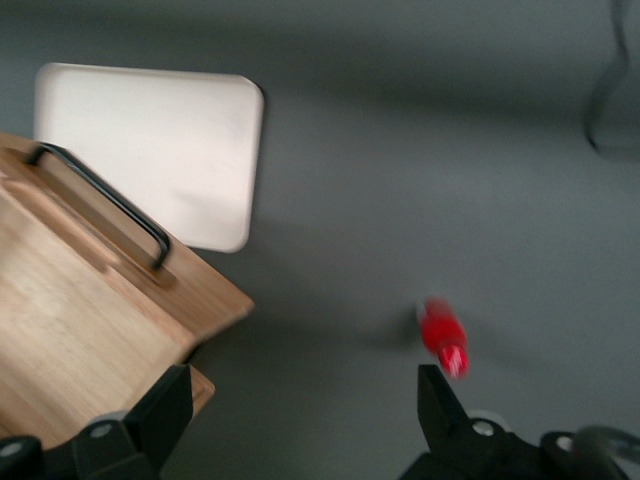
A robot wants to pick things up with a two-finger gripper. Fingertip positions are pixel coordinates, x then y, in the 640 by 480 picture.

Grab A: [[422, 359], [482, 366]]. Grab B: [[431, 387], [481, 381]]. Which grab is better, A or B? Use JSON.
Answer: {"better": "A", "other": "misses"}

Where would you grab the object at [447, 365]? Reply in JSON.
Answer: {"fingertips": [[429, 354], [476, 358]]}

